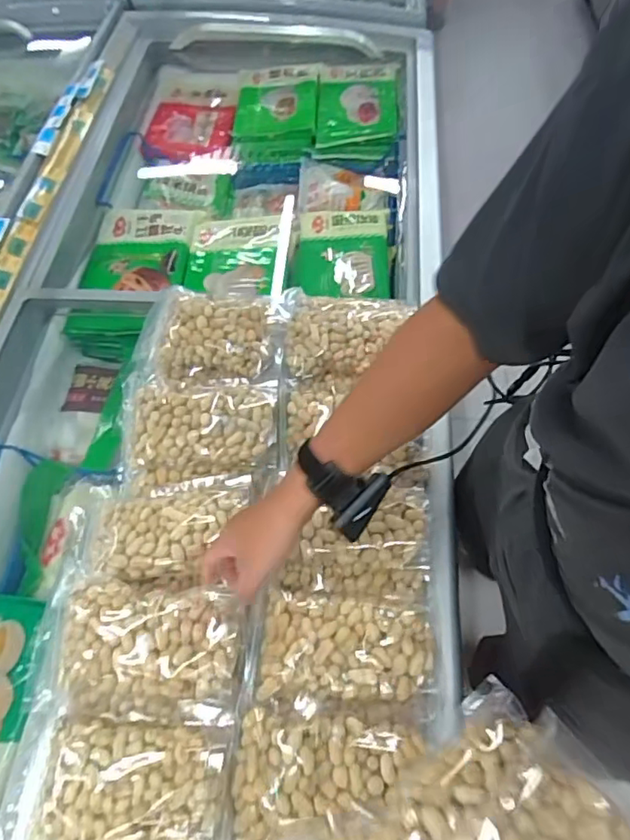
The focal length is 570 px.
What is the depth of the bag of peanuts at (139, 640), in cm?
61.8
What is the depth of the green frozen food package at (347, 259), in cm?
112.2
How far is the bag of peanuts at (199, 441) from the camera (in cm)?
77.7
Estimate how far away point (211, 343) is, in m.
0.827
